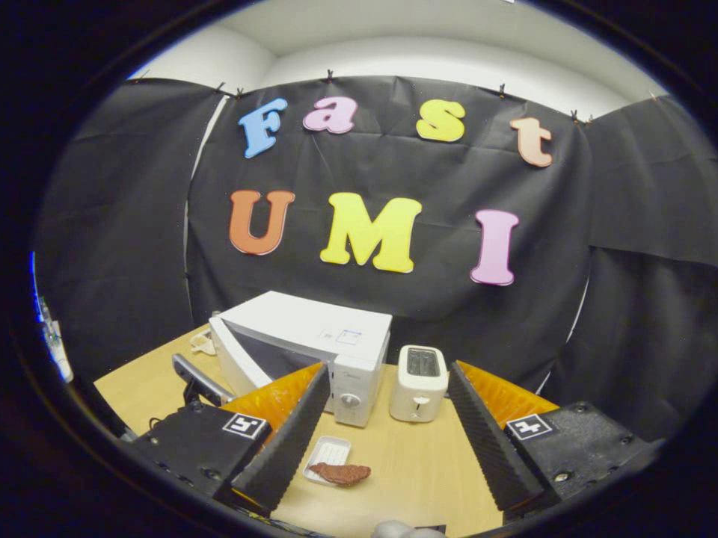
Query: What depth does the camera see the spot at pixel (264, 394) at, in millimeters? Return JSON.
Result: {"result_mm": 101}
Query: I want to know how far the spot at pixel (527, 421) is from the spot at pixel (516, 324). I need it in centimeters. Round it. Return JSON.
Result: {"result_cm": 88}
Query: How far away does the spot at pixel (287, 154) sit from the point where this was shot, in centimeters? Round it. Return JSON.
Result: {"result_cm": 89}
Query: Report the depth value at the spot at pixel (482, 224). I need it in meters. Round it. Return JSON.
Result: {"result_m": 0.76}
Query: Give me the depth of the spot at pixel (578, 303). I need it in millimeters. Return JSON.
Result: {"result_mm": 647}
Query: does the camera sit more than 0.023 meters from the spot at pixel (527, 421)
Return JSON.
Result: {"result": true}
